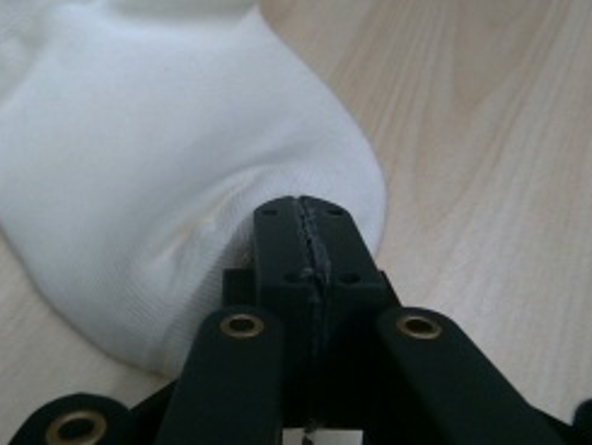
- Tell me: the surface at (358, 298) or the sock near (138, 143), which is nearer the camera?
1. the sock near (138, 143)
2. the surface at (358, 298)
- 2. the surface at (358, 298)
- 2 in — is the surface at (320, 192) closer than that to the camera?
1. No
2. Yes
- 1. No
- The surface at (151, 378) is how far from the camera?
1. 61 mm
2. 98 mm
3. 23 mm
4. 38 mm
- 2. 98 mm
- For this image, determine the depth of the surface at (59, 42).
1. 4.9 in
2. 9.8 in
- 1. 4.9 in
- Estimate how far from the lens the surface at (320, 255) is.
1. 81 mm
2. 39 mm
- 1. 81 mm
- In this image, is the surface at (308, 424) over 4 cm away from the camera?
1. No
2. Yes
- 2. Yes
